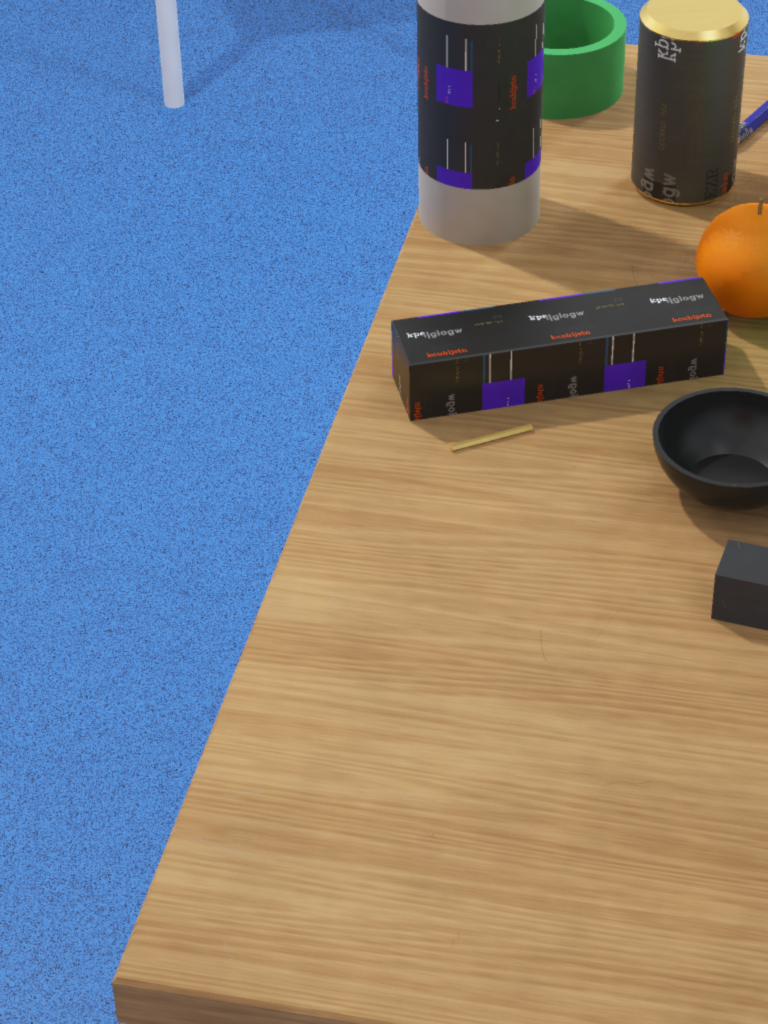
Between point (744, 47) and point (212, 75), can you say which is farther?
point (212, 75)

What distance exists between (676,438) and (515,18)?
276mm

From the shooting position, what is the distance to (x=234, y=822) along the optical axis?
1.058 m

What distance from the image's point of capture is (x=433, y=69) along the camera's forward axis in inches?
54.08

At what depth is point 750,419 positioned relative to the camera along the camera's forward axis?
1.259 meters

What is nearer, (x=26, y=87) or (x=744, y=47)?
(x=744, y=47)

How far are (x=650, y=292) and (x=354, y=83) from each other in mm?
2021

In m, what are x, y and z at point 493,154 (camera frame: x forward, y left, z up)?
(1.396, -0.066, 0.215)

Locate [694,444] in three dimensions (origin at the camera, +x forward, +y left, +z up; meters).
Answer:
(1.257, -0.168, 0.037)

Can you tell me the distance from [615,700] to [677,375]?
26.7cm

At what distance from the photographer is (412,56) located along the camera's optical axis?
3333mm

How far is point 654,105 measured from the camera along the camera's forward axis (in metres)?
1.428

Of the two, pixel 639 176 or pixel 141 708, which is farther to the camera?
pixel 141 708

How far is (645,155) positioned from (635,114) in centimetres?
2.6

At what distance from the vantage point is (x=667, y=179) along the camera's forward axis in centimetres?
145.2

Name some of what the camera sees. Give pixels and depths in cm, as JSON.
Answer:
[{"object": "box", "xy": [558, 348], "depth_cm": 128.5}, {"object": "can", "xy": [688, 99], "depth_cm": 141.4}]

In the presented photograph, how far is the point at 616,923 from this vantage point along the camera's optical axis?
1007mm

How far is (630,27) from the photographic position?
339.0cm
